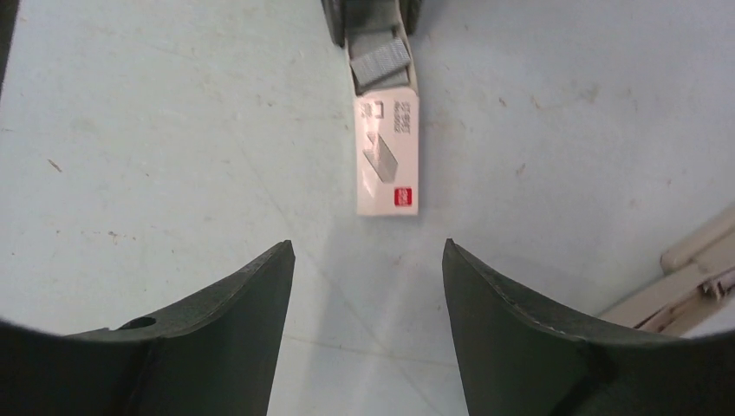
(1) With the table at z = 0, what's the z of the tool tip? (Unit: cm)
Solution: 4.6 centimeters
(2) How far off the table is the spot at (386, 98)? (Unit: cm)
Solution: 1.8 centimeters
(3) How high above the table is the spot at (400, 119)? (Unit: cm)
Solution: 1.9 centimeters
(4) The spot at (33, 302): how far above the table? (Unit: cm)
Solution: 0.0 centimeters
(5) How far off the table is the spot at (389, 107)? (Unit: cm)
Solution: 1.8 centimeters
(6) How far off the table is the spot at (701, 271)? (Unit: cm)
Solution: 2.0 centimeters
